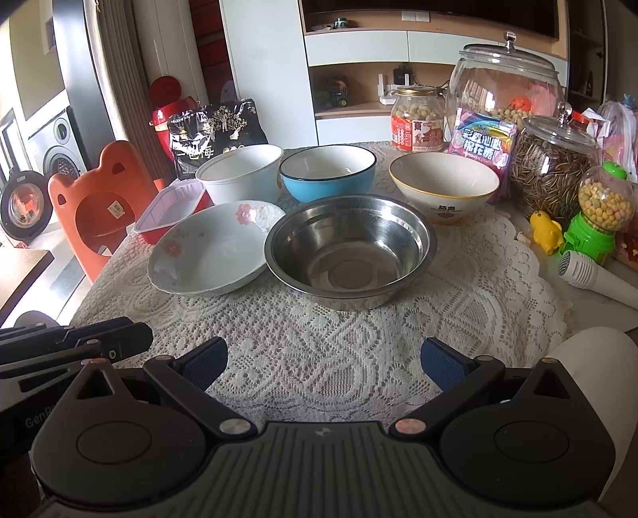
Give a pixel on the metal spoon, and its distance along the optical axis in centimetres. I can't see the metal spoon here.
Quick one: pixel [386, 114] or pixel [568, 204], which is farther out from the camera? pixel [386, 114]
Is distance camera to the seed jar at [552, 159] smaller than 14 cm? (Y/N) N
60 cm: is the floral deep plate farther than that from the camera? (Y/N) N
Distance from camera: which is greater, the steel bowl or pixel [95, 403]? the steel bowl
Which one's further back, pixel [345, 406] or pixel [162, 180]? pixel [162, 180]
